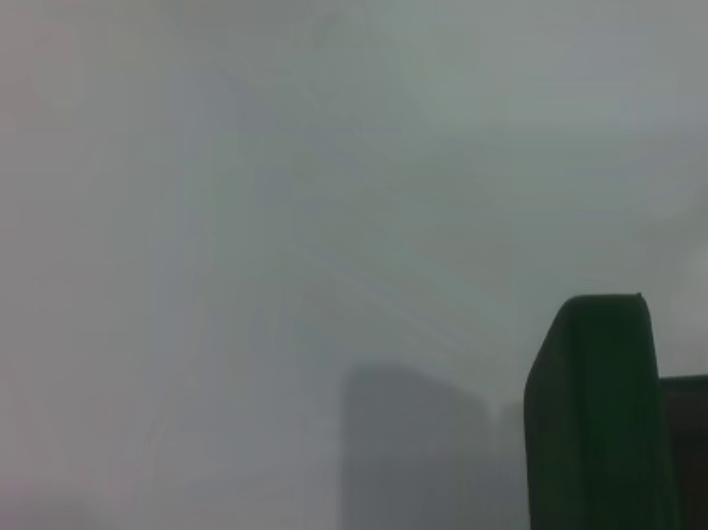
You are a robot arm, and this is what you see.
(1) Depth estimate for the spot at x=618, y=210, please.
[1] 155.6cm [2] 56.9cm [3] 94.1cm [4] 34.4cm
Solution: [4]
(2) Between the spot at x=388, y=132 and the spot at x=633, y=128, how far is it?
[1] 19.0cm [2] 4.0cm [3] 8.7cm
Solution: [3]
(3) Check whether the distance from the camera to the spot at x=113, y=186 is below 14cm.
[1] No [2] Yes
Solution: [1]
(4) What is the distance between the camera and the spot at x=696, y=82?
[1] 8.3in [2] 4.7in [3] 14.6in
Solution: [3]
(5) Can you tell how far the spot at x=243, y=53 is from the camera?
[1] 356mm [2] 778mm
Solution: [1]
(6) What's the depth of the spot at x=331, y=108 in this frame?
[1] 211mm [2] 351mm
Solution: [2]
